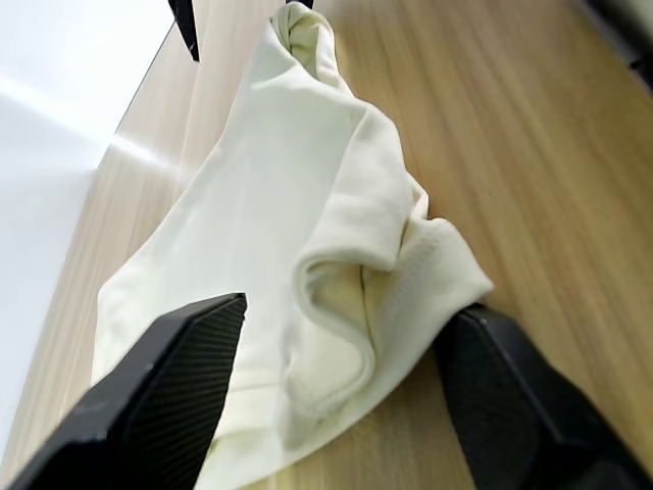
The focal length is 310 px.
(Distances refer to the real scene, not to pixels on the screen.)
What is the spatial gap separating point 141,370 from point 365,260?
55mm

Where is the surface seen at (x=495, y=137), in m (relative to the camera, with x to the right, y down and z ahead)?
(0.055, -0.043, 0.105)

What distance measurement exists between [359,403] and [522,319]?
0.054 m

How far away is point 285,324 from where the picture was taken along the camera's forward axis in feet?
0.425

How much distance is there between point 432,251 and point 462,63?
0.091m

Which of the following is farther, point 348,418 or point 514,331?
point 348,418

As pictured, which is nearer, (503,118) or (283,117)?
(503,118)

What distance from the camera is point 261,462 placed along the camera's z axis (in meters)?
0.127

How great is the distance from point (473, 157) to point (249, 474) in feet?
0.497

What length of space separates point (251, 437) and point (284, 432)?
3.2cm

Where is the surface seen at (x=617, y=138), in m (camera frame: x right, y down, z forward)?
(0.078, -0.035, 0.084)

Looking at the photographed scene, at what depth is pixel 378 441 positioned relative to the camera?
0.099 meters

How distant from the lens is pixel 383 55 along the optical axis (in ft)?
0.526

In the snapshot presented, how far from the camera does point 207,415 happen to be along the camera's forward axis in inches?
2.99

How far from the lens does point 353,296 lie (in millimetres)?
88

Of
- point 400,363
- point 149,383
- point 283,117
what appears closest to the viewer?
point 149,383

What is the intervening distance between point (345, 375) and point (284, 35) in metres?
0.190

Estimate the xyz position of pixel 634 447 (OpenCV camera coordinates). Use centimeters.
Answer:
(6.8, 4.1, 6.7)

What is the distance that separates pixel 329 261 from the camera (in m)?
0.084

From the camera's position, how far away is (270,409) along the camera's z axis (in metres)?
0.131

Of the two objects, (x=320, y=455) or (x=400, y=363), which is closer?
(x=400, y=363)

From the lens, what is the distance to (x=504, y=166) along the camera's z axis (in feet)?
0.328

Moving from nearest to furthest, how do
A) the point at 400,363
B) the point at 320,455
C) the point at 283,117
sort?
the point at 400,363
the point at 320,455
the point at 283,117
